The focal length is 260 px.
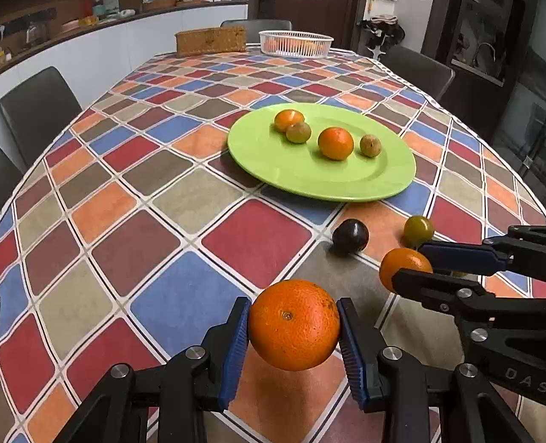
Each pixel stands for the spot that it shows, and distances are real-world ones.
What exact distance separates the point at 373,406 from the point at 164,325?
0.463 ft

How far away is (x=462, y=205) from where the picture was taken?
0.835 ft

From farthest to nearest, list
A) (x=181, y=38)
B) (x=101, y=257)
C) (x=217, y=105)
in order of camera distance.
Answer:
(x=181, y=38) > (x=217, y=105) > (x=101, y=257)

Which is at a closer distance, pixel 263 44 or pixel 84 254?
pixel 84 254

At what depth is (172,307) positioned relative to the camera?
0.539ft

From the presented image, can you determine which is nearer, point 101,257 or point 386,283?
point 386,283

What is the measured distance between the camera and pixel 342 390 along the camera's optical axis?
5.07 inches

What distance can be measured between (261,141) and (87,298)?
0.242 metres

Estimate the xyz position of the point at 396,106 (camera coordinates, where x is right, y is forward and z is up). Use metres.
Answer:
(0.252, 0.464, 0.245)

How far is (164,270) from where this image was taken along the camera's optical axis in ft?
0.608

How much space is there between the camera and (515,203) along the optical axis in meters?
0.274

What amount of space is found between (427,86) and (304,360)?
0.801 metres

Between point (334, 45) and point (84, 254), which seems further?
point (334, 45)

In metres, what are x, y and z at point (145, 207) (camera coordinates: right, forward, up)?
(-0.123, 0.231, 0.015)

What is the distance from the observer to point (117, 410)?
0.154 ft

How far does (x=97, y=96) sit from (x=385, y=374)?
169.3 centimetres

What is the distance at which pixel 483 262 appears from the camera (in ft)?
0.371

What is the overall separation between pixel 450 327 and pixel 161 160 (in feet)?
1.100

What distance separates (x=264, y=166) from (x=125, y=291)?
16.7 cm

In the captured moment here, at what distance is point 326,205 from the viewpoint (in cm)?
23.7

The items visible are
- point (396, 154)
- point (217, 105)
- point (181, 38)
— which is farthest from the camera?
point (181, 38)

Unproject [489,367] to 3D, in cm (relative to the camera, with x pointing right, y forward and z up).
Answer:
(7.3, 5.5, -4.9)

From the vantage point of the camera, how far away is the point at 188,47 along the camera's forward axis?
75.1 centimetres
